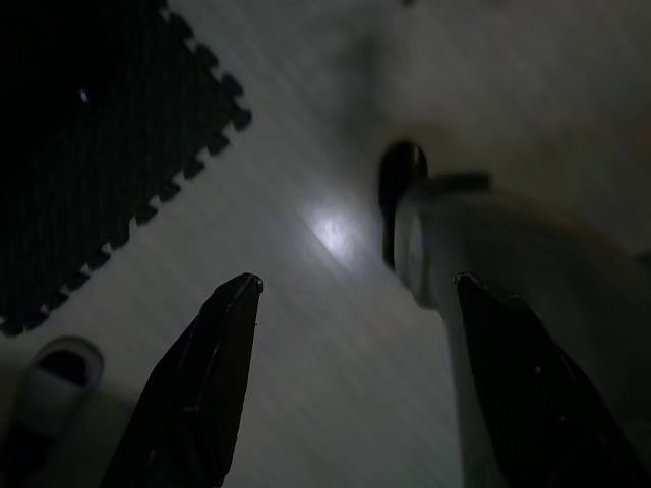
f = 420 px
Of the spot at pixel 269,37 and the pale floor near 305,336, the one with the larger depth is the pale floor near 305,336.
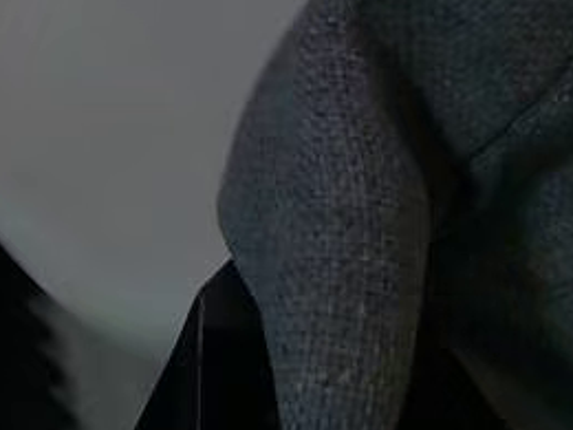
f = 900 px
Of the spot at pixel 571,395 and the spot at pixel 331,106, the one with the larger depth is the spot at pixel 571,395.
